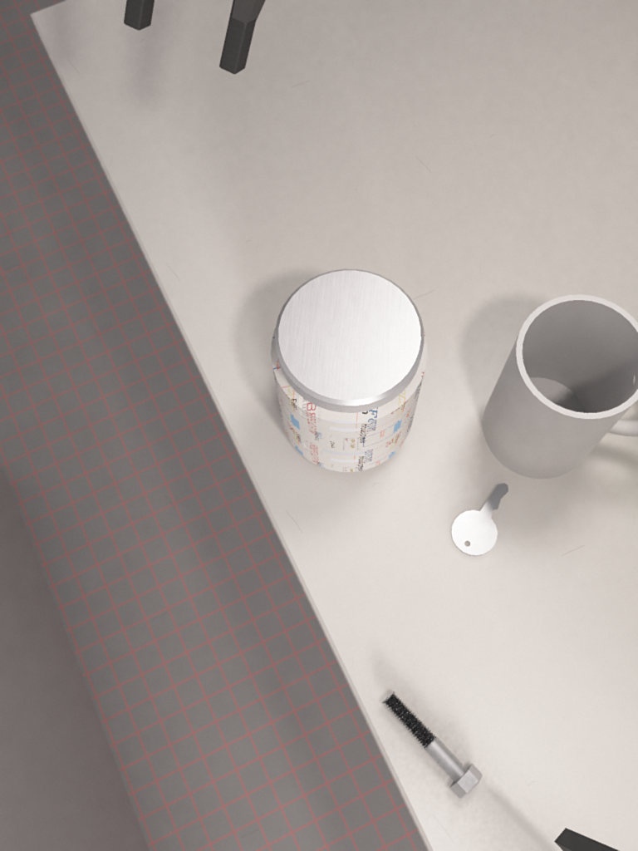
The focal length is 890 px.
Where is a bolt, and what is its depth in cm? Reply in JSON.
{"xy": [436, 749], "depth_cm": 48.6}
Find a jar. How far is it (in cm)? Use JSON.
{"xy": [348, 368], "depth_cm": 44.7}
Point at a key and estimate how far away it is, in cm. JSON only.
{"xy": [478, 526], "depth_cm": 53.5}
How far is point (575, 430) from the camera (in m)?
0.46
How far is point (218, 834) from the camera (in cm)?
123.9
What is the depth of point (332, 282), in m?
0.46
